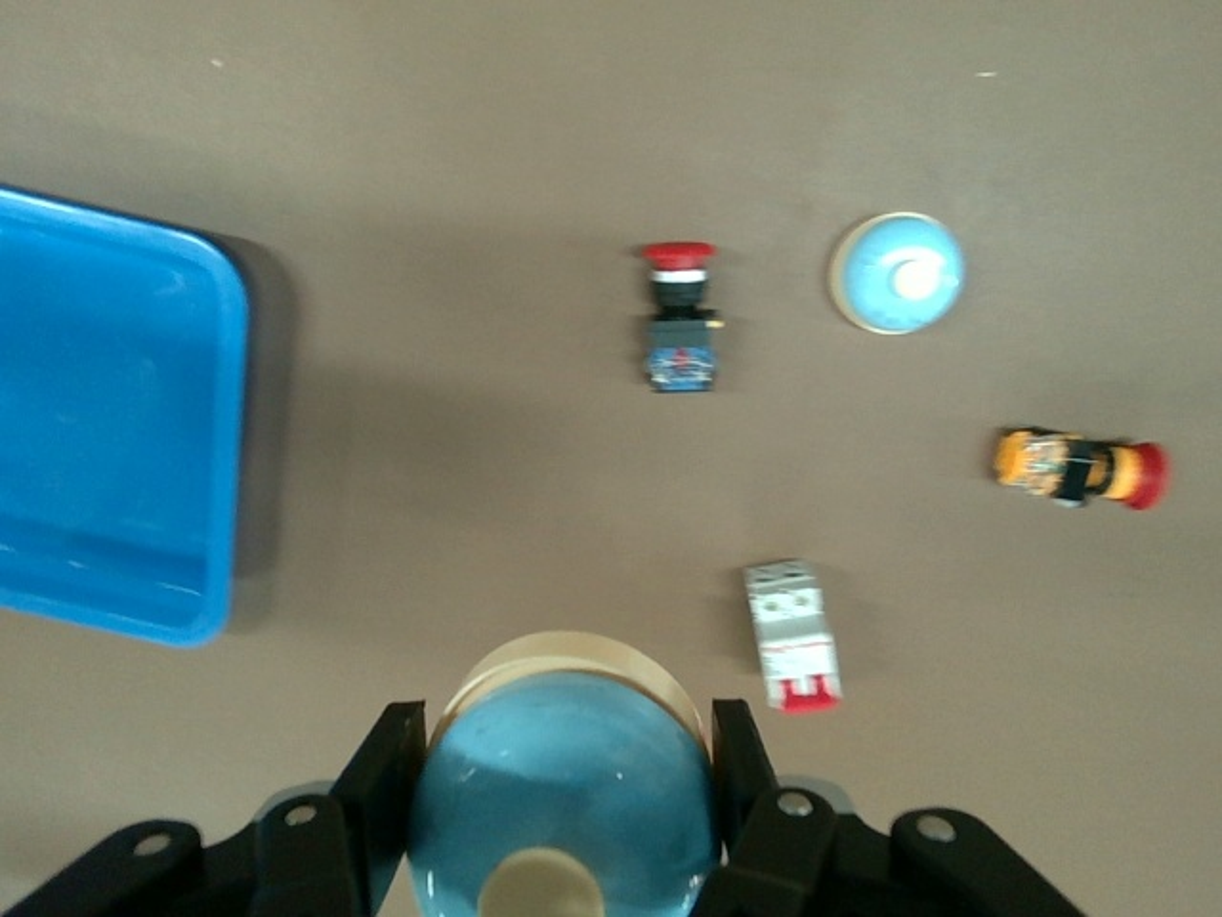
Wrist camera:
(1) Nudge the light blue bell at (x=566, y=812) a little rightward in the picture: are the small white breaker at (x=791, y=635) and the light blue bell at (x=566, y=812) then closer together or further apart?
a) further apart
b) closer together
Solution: b
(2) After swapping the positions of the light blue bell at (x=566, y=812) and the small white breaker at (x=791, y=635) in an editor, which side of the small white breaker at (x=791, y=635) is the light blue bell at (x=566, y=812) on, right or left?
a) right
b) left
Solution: a
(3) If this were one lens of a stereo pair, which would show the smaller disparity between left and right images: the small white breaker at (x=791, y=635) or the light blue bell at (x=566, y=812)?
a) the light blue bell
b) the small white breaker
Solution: b
